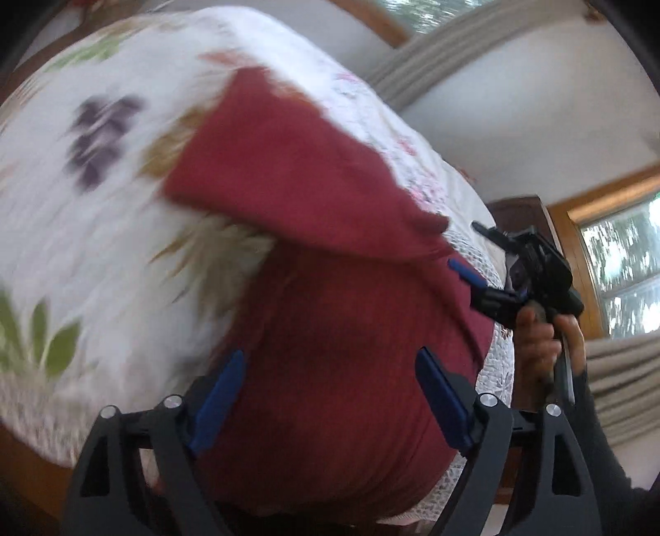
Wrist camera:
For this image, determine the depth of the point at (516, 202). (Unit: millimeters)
approx. 1321 millimeters

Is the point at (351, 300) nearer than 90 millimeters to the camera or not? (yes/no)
no

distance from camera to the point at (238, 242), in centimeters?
approx. 18.6 centimeters

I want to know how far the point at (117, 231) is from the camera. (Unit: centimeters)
approx. 12.7 centimeters

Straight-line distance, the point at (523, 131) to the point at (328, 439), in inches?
approx. 84.8 inches

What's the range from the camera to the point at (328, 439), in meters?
approx. 0.176 meters

